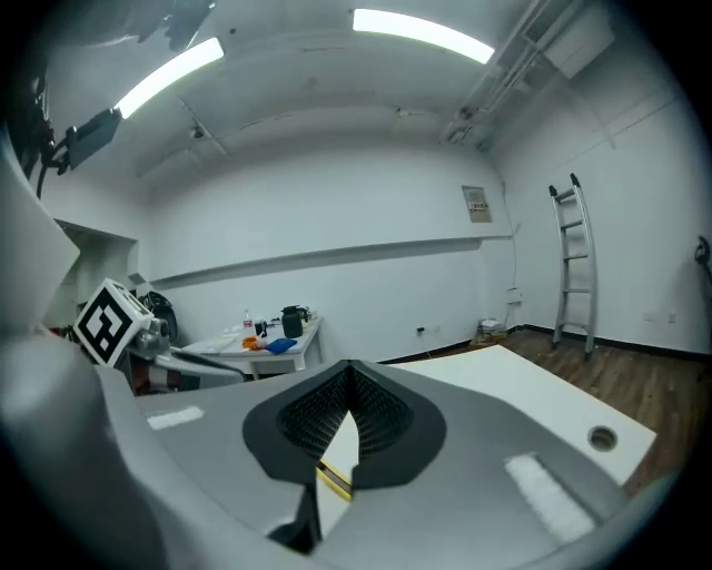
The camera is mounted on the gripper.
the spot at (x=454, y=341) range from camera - 6.1 ft
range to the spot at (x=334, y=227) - 5.8 ft
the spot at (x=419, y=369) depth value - 1.7 ft
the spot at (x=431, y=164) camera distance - 6.0 ft
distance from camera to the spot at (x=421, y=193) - 6.0 ft
